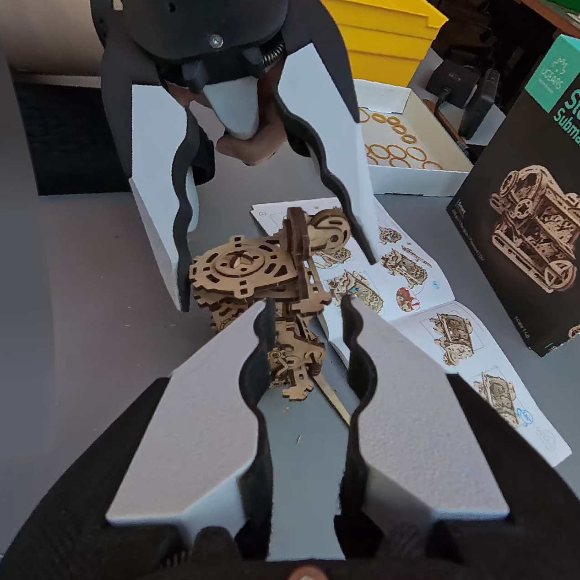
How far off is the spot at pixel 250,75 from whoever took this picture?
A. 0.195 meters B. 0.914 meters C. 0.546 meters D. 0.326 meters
A

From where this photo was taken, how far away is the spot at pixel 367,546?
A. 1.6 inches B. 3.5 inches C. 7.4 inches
C

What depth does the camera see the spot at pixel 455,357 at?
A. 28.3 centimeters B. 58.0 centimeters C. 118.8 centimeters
A

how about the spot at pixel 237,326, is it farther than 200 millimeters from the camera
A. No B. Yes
A

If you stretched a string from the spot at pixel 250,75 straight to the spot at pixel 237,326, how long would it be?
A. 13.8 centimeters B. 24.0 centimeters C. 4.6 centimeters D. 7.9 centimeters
A

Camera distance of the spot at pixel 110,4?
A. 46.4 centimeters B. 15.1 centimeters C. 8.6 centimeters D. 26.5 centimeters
D

